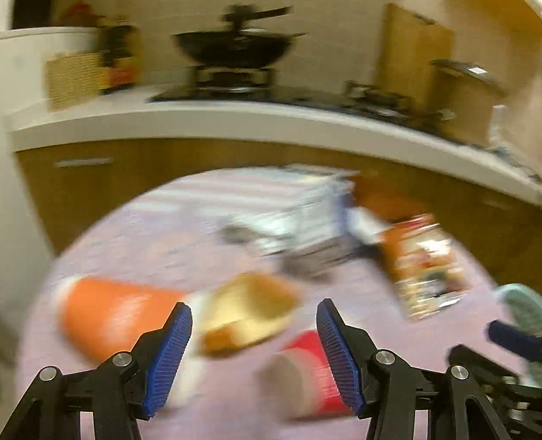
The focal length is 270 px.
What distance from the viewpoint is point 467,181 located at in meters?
0.485

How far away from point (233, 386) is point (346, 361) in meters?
0.130

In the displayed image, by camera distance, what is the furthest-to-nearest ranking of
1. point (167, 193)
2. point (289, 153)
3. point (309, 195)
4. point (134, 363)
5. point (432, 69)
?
point (432, 69)
point (289, 153)
point (167, 193)
point (309, 195)
point (134, 363)

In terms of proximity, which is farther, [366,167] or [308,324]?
[366,167]

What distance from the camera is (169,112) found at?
39.4 cm

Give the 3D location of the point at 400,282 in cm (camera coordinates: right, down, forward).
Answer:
(14.2, 6.5, 26.0)

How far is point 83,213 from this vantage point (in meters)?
0.504

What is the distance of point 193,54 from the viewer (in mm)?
550

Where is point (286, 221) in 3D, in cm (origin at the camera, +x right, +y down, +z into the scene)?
(1.9, 0.1, 31.2)

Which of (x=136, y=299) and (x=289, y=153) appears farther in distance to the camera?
(x=289, y=153)

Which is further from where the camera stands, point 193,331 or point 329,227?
point 329,227

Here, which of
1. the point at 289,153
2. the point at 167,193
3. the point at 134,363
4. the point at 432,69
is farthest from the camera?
the point at 432,69

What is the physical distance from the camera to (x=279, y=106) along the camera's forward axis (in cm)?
46.1

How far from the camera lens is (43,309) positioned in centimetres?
18.0

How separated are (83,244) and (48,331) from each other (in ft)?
0.401

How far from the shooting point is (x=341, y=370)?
82mm

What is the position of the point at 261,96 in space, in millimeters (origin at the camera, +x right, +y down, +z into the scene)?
(-16, -259, 515)

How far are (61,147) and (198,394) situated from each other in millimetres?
531

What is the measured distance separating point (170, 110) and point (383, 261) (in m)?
0.389

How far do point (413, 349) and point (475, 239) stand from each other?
0.576 meters

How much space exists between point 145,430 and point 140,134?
43.5cm

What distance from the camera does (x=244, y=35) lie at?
468mm

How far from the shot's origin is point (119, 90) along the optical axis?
69.8 centimetres
